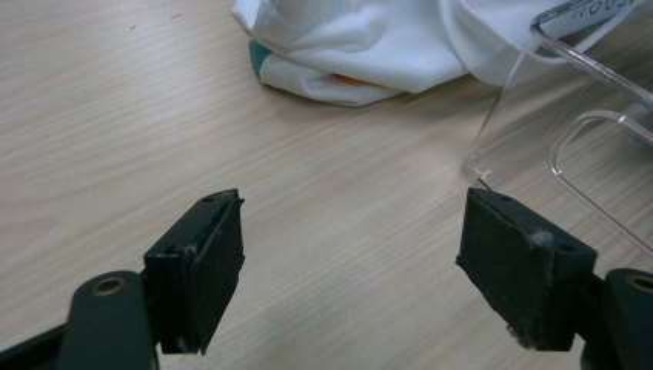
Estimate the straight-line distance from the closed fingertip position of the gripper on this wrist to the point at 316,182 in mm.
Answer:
63

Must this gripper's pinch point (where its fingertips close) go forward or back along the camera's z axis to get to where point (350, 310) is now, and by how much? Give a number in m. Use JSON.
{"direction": "forward", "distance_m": 0.024}

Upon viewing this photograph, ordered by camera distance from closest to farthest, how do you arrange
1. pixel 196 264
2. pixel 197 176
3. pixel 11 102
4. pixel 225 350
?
pixel 196 264 → pixel 225 350 → pixel 197 176 → pixel 11 102

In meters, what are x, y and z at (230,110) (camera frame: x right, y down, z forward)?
(-0.059, -0.046, 0.204)

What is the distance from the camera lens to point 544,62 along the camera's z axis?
0.409 ft

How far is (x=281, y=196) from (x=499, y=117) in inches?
4.44

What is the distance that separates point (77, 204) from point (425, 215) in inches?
6.76

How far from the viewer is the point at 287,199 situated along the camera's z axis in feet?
0.551

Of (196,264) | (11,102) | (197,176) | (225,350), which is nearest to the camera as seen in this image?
(196,264)

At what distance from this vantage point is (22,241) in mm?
152

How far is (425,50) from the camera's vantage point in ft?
0.613

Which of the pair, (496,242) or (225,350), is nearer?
(496,242)

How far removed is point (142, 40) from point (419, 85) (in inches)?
8.01

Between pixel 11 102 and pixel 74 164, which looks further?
pixel 11 102

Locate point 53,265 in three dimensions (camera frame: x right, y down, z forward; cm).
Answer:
(-12.0, 3.5, 14.6)

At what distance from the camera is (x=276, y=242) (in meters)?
0.155

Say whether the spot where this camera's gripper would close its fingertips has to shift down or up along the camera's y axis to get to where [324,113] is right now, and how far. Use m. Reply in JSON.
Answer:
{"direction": "up", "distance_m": 0.051}

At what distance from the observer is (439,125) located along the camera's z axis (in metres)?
0.199

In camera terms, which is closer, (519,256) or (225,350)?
(519,256)

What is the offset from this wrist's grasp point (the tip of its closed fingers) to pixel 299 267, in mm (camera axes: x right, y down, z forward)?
(-22, 29, 34)

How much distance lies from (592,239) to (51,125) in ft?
0.970

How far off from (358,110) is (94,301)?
171 mm

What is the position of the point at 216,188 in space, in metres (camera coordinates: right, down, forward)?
(-0.056, 0.002, 0.171)

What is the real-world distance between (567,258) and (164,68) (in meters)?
0.245

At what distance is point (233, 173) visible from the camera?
6.96 inches

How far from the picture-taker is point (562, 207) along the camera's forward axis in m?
0.167

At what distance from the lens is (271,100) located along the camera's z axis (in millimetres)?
209
